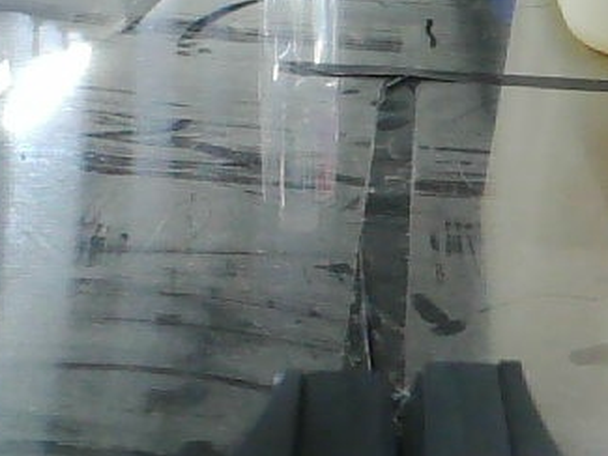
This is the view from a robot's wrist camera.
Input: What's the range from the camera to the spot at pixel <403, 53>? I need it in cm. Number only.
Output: 47.9
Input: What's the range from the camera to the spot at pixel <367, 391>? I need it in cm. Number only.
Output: 10.1
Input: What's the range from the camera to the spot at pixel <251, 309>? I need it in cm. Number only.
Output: 27.1
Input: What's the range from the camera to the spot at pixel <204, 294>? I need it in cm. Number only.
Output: 27.8
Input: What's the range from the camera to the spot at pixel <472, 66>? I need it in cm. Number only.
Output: 46.0
